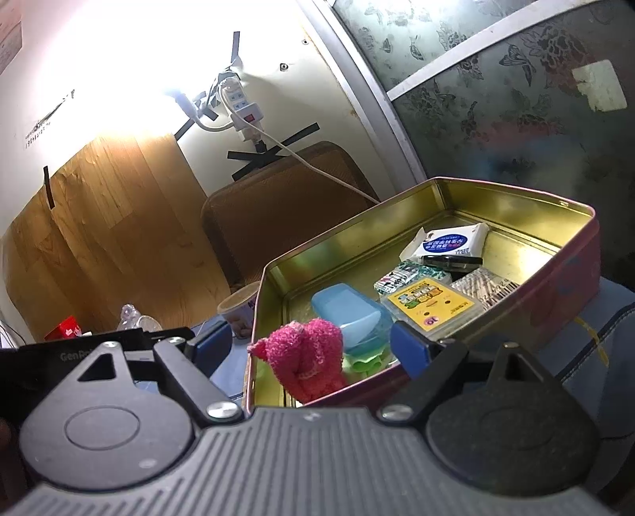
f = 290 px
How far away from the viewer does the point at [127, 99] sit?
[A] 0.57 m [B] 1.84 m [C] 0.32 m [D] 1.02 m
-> A
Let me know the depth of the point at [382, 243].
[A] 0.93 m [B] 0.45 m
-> B
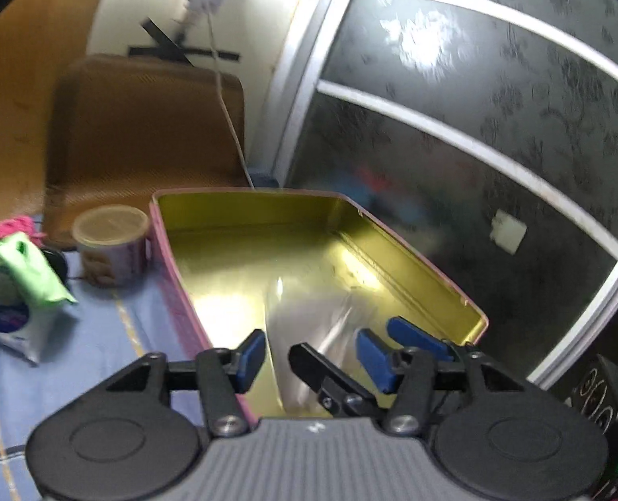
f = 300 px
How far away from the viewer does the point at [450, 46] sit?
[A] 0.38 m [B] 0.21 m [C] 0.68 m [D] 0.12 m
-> A
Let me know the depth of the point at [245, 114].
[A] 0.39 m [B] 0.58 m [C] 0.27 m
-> B
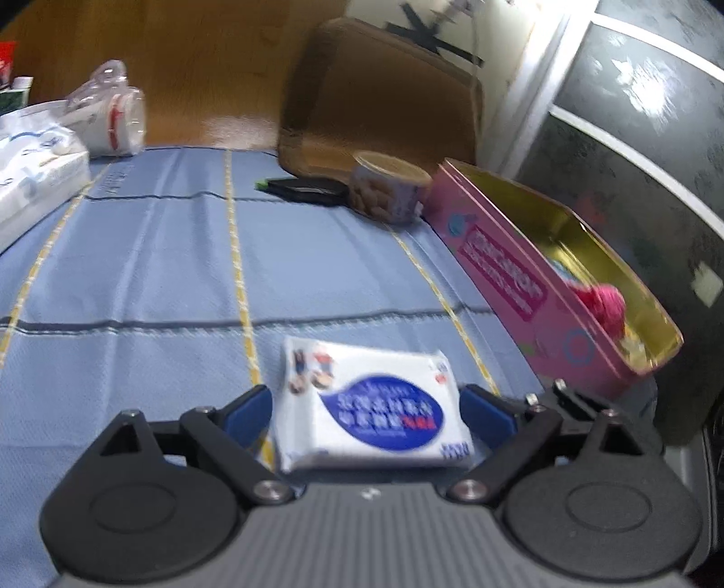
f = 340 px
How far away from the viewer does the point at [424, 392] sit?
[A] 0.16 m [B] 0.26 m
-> A
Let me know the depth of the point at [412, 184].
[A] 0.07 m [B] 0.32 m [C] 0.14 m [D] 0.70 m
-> B
